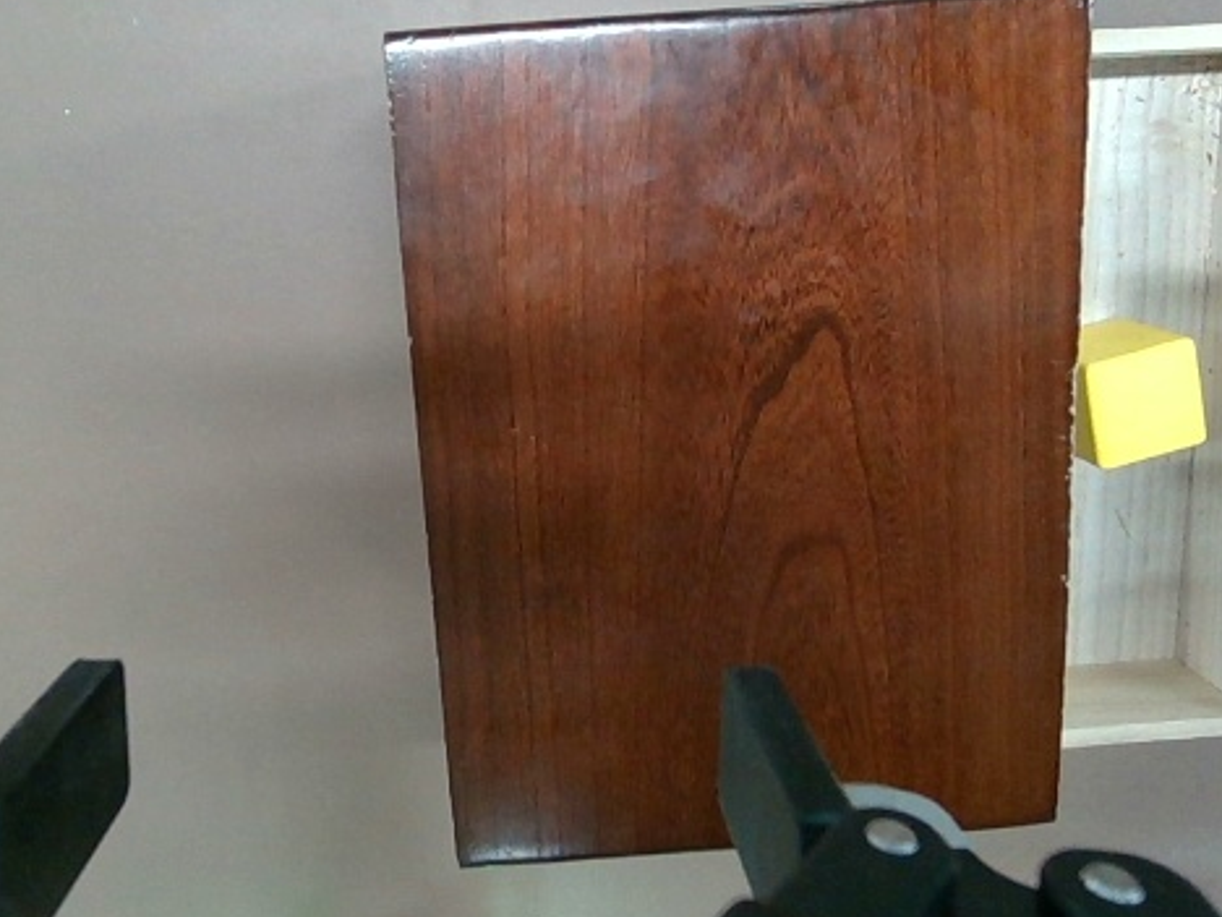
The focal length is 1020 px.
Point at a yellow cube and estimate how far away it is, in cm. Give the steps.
Pixel: (1139, 372)
Opposite edges: (1141, 322), (1141, 461)
Apparent size = 461 − 322 = 139 px
Actual size ≈ 6.2 cm
Distance = focal length × actual size / apparent size = 1020 × 6.2 / 139 = 45.5 cm
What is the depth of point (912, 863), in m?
0.10
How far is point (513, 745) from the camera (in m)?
0.41
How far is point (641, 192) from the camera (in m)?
0.37
